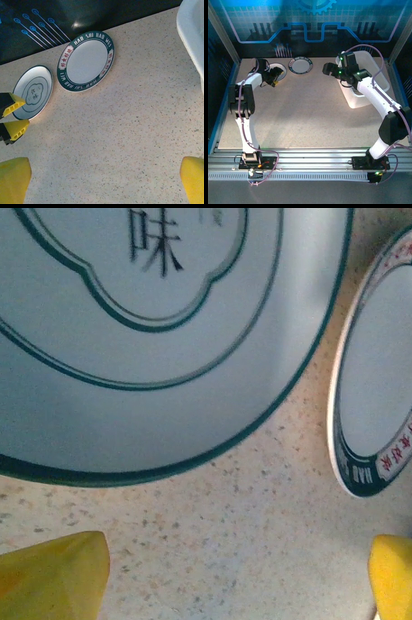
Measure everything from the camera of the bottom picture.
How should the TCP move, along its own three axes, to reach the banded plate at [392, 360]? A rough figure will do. The move is 108 mm to the right, 1 mm up and 174 mm forward.
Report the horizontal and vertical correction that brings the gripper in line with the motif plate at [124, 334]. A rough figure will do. 35 mm to the left and 48 mm up, roughly.
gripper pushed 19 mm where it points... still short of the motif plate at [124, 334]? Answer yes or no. yes
